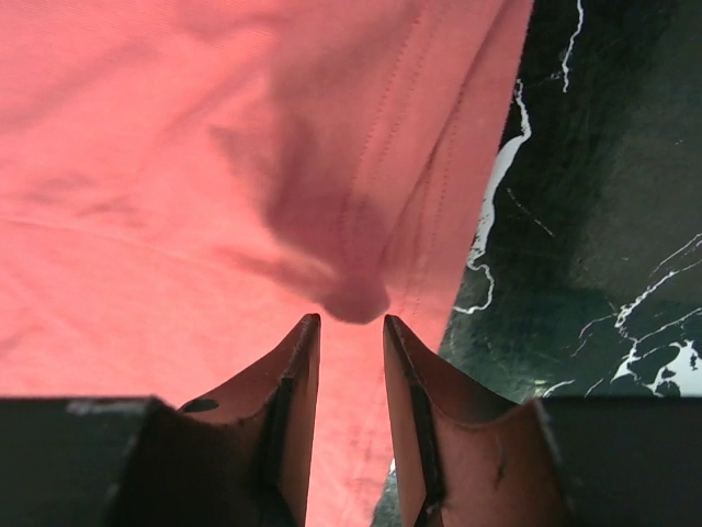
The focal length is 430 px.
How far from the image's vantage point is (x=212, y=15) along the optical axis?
124 mm

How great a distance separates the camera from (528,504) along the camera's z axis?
0.036 m

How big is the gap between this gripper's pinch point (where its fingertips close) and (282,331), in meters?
0.044

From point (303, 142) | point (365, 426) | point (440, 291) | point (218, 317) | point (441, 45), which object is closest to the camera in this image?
point (441, 45)

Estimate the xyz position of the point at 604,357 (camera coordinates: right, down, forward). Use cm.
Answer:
(9.7, 3.5, 16.5)

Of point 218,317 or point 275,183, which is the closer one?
point 275,183

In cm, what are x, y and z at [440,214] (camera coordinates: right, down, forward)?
(2.8, -1.8, 14.1)

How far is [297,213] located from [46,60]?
9.6 cm

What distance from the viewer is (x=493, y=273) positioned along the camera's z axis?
156mm

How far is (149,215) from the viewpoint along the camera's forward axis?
0.530ft

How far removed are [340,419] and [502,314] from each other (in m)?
0.096

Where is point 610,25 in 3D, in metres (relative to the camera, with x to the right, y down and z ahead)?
(0.067, -0.064, 0.111)

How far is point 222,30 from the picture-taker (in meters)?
0.126

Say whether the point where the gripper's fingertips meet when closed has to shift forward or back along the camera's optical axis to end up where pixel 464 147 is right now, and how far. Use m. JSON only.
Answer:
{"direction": "back", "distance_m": 0.020}

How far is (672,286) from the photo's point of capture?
145 millimetres

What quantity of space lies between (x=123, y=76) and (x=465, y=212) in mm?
120

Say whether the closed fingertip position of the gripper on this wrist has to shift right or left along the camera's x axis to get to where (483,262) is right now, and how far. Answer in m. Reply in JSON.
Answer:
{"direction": "right", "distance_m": 0.048}

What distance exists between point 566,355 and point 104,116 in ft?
0.629

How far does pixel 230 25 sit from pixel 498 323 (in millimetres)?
137

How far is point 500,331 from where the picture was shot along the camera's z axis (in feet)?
0.552

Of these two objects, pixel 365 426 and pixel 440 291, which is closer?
pixel 440 291

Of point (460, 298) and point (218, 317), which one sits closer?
point (460, 298)

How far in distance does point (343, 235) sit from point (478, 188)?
0.047 metres

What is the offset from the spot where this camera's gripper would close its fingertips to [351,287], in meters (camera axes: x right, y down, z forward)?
(0.000, -0.013, 0.006)

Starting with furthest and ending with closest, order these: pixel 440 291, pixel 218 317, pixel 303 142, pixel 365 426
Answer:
pixel 365 426, pixel 218 317, pixel 440 291, pixel 303 142

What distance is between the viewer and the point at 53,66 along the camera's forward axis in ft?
0.461

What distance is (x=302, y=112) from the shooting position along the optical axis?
0.132 m
